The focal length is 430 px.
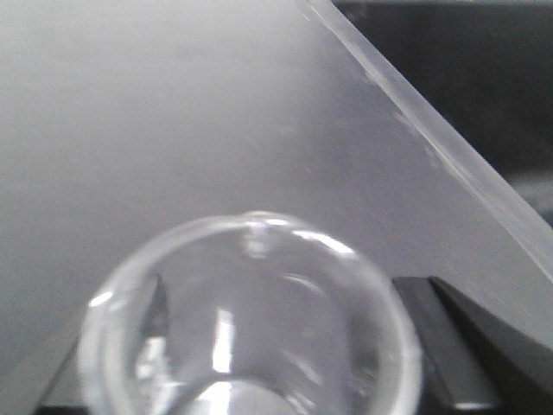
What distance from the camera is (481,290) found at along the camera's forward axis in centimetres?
14.7

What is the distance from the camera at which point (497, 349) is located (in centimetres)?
7.4

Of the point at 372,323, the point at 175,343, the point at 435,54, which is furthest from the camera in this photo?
the point at 435,54

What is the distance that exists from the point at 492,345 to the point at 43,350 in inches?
3.23

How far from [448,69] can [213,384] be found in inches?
18.41

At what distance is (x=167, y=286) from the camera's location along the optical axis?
110 mm

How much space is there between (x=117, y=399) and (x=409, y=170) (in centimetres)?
16.1

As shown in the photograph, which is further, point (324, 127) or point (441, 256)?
point (324, 127)

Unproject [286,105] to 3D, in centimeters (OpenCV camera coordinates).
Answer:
(0.6, -5.0, 24.7)

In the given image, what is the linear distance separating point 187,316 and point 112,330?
3.2cm

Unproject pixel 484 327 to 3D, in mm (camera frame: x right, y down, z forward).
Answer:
(39, 25, 81)

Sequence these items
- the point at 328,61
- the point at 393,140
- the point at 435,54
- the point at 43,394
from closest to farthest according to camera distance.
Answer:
1. the point at 43,394
2. the point at 393,140
3. the point at 328,61
4. the point at 435,54

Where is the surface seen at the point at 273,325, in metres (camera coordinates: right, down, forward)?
(-0.001, 0.035, 0.114)

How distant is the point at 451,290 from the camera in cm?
9.6

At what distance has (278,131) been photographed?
0.23m

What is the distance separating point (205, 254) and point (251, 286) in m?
0.02

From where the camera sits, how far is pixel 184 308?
0.12 m

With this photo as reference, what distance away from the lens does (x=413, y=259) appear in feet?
0.51

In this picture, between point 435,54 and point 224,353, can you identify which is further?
point 435,54

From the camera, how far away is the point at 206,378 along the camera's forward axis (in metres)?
0.12

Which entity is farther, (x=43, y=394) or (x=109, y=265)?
(x=109, y=265)

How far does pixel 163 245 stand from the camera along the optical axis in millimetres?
149
